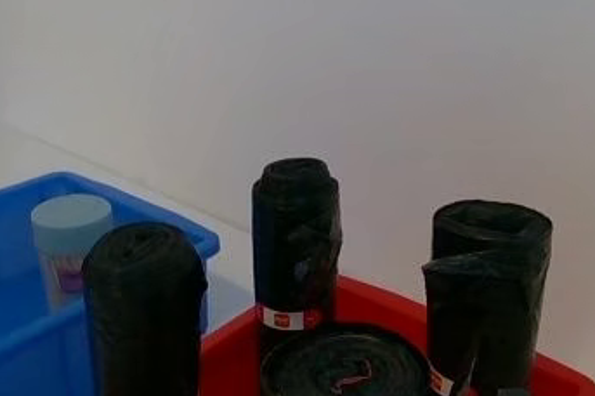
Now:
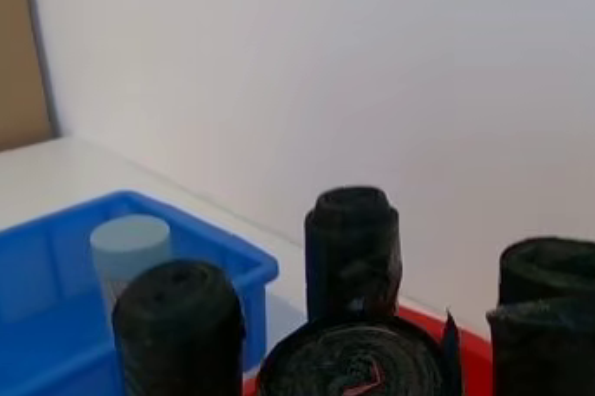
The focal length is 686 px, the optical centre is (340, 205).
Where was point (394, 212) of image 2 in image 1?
[334, 182]
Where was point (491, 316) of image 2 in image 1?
[426, 269]
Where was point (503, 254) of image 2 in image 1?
[435, 215]
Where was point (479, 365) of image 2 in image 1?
[411, 326]
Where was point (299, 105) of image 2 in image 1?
[234, 88]
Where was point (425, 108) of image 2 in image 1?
[357, 91]
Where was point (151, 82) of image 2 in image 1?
[81, 65]
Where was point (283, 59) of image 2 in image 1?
[218, 44]
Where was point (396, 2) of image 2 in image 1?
out of view
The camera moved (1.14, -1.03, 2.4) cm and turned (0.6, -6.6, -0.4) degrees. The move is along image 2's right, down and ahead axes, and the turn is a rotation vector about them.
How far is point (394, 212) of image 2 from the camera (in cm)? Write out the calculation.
Match in image 1: (334, 182)
Lens distortion: small
With the camera's turn undone = (334, 182) rotated by (-0.6, 6.6, 0.4) degrees = (413, 189)
Shift in y = 189 - 212 = -23 px
Pixels from centre = 189 - 205 = -16 px
Depth = (focal length × move down - pixels from centre × move ahead) / shift = (686 × (-1.03) - (-16) × 2.4) / (-23) = (-706.58 - (-38.4)) / (-23) = -668.18 / (-23) = 29.1 cm
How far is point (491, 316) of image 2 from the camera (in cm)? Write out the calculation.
Match in image 1: (426, 269)
Lens distortion: small
With the camera's turn undone = (426, 269) rotated by (-0.6, 6.6, 0.4) degrees = (507, 279)
Shift in y = 279 - 316 = -37 px
Pixels from centre = 279 - 205 = 74 px
Depth = (focal length × move down - pixels from centre × move ahead) / shift = (686 × (-1.03) - 74 × 2.4) / (-37) = (-706.58 - 177.6) / (-37) = -884.18 / (-37) = 23.9 cm
